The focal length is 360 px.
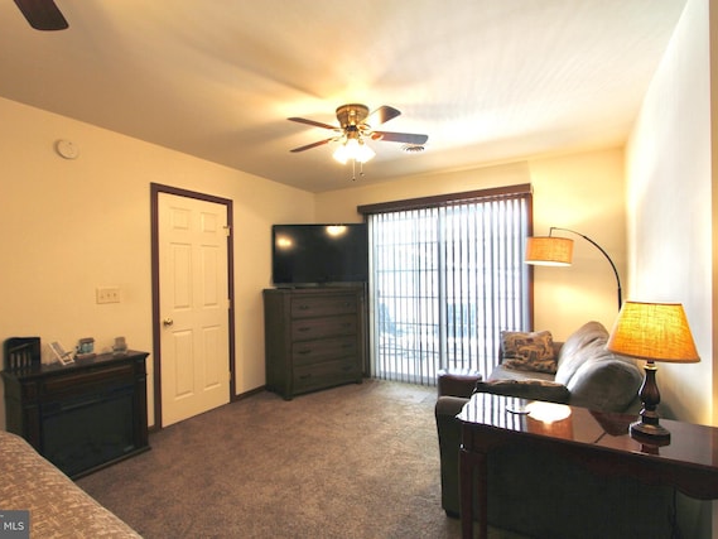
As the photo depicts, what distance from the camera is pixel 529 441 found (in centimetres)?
146

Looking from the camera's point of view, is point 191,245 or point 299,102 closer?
point 299,102

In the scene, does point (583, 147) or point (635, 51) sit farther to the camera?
point (583, 147)

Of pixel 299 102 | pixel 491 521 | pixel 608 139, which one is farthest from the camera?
pixel 608 139

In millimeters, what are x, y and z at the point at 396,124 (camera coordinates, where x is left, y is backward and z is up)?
(-296, -2860, 1158)

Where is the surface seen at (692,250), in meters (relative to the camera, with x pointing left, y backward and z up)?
(-1.51, -1.68, 0.09)

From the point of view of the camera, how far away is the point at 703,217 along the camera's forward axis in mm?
1540

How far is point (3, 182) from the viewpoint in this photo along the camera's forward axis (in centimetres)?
225

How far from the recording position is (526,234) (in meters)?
3.80

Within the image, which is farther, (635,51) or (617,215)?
(617,215)

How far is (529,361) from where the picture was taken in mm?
3303

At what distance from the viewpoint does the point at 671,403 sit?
6.78 ft

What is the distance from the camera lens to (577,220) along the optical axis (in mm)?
3625

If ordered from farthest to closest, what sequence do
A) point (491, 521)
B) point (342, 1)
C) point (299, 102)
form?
point (299, 102), point (491, 521), point (342, 1)

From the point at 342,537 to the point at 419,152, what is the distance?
3.09m

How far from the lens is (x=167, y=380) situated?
321 centimetres

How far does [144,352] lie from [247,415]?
1.18m

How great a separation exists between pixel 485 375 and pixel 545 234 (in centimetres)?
162

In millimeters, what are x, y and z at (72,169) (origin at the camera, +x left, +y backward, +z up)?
(2158, -2597, 749)

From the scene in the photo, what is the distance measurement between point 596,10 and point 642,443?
1.84 m

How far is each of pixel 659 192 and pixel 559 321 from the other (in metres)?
1.81

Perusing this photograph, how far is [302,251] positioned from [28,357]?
107 inches

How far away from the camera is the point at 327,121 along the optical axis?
9.00ft
